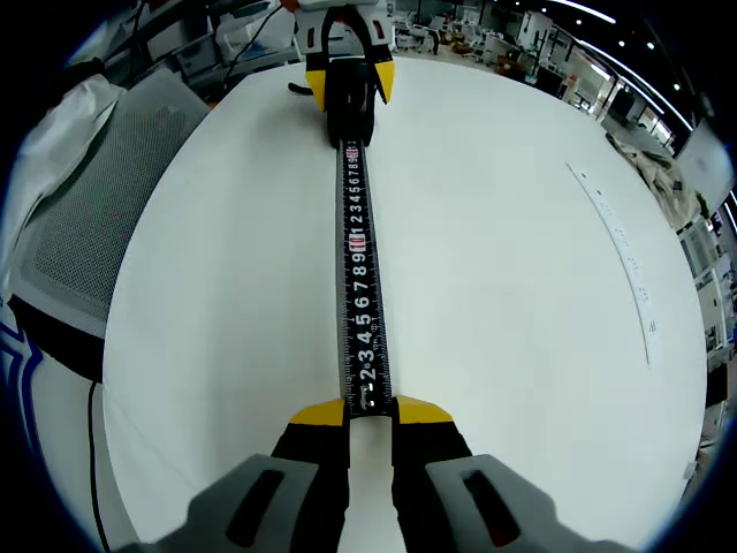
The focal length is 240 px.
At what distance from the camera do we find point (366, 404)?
111 millimetres

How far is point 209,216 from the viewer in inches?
7.11

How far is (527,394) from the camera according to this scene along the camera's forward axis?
128 mm

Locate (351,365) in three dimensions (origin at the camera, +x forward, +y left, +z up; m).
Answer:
(0.119, 0.011, -0.041)

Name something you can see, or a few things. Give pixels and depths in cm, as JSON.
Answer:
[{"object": "blade", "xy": [358, 255], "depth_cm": 14.6}]

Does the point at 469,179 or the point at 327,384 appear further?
the point at 469,179

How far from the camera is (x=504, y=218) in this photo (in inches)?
7.29

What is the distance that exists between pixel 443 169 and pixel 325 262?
143mm

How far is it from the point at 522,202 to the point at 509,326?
13.0 cm

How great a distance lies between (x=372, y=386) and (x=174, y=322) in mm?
157

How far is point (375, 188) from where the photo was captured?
0.192m

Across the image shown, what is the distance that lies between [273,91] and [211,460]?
502 mm

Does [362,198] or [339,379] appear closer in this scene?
[339,379]

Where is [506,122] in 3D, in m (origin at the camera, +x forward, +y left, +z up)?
(0.270, -0.204, 0.248)

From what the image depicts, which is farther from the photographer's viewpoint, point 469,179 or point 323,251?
point 469,179

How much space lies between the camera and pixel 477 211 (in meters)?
0.186

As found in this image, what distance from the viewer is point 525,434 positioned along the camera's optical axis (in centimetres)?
11.7

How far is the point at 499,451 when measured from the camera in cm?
11.4
